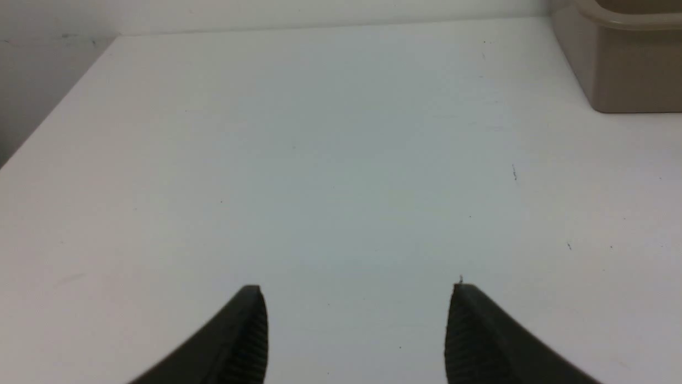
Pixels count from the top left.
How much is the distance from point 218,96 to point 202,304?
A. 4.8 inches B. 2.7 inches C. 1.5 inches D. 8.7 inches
D
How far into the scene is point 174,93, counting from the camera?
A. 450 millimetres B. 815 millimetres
A
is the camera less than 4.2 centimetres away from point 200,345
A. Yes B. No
B
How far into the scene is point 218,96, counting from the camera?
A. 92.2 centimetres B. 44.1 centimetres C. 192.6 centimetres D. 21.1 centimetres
B
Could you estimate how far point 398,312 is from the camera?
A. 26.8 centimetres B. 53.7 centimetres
A
